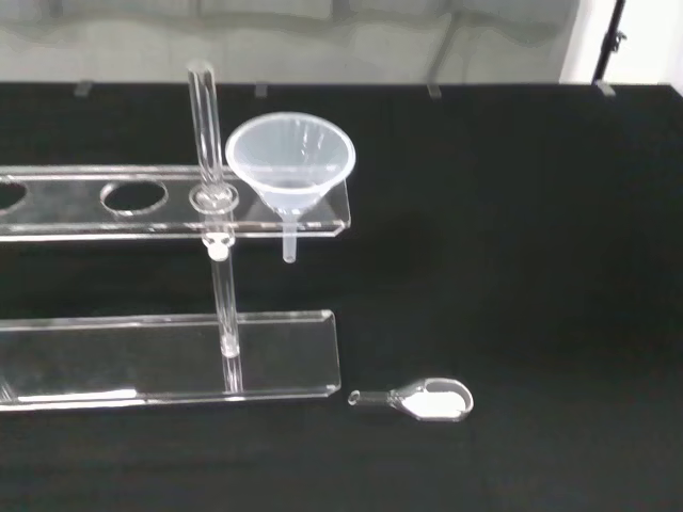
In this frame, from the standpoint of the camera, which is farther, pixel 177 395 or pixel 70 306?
pixel 70 306

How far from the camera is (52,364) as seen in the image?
1.931 feet

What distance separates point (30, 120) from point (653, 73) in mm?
1028

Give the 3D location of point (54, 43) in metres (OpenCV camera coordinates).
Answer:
(-0.476, -0.353, 1.084)

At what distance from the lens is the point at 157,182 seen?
0.491 metres

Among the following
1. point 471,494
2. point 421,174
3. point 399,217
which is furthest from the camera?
point 421,174

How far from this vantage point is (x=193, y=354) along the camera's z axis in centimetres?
60.3

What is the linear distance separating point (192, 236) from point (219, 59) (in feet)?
2.478

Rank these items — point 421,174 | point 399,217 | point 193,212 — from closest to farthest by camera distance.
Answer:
point 193,212, point 399,217, point 421,174

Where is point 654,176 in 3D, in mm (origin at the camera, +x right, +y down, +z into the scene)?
(410, -107, 871)

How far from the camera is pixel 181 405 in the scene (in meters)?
0.561

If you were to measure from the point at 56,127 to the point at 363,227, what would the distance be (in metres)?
0.452

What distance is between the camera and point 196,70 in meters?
0.425

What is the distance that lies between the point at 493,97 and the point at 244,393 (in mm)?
659

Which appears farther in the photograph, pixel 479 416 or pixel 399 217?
pixel 399 217

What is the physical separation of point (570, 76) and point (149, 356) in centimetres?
99.1

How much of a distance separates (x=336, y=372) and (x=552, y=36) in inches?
34.27

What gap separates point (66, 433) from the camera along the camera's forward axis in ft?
1.759

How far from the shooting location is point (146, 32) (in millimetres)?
1089

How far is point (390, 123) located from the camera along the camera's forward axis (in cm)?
94.5

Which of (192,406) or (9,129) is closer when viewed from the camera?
(192,406)

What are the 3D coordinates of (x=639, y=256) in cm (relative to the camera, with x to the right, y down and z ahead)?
(33.4, -0.1, 74.5)

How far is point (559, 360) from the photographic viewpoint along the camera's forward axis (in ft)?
2.042
